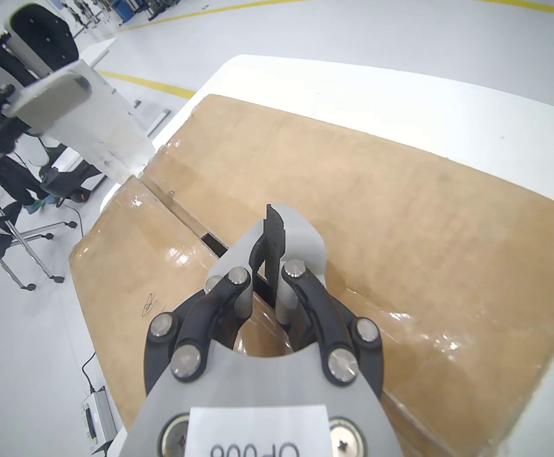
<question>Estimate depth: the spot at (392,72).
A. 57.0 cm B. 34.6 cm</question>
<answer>B. 34.6 cm</answer>
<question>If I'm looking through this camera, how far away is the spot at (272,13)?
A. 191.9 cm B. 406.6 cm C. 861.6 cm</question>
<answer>A. 191.9 cm</answer>
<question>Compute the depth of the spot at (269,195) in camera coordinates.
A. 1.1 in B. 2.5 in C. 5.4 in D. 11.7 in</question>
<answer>C. 5.4 in</answer>
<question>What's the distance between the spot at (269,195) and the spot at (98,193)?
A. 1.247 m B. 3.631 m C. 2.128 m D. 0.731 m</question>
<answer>C. 2.128 m</answer>
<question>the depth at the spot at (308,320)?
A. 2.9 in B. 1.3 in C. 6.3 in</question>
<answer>A. 2.9 in</answer>
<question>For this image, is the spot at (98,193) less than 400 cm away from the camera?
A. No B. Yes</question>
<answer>B. Yes</answer>
